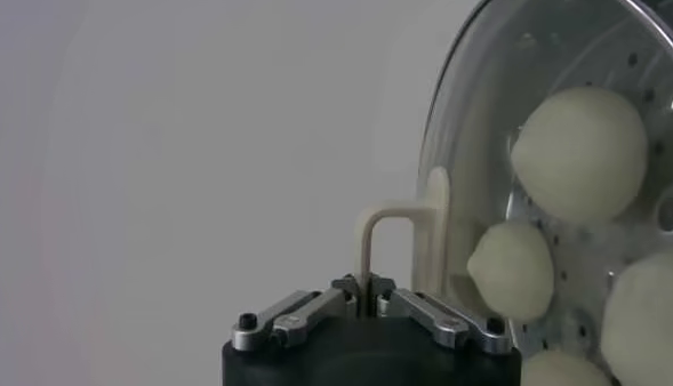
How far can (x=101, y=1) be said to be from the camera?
18.97 inches

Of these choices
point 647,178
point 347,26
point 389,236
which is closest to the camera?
point 647,178

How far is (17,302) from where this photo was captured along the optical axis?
53.8 cm

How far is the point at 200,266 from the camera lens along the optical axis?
1.767 ft

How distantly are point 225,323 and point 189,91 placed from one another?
1.070 feet

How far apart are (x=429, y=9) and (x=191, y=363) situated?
0.595m

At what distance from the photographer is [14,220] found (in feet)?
1.710

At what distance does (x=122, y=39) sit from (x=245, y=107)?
17.8 centimetres

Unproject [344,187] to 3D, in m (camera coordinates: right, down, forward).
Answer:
(0.012, -0.007, 0.518)

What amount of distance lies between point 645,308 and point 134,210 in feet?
1.796

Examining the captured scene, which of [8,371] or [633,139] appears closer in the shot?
[633,139]

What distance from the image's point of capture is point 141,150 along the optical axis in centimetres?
50.7

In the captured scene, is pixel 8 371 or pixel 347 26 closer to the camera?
pixel 347 26

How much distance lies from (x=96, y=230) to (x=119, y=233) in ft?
0.103

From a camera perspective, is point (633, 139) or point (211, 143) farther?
point (211, 143)

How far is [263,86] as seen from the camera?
0.491 meters

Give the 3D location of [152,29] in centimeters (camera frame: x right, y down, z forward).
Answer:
(-23.7, -21.1, 48.5)

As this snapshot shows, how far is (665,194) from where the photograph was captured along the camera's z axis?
7.13 inches

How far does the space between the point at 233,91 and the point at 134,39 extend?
0.143 metres

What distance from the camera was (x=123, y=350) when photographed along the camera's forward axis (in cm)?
54.9

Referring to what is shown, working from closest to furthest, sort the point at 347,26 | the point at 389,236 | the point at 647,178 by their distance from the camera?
the point at 647,178, the point at 347,26, the point at 389,236

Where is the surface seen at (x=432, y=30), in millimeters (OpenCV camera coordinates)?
(125, -212, 483)

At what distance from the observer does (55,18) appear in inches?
19.02
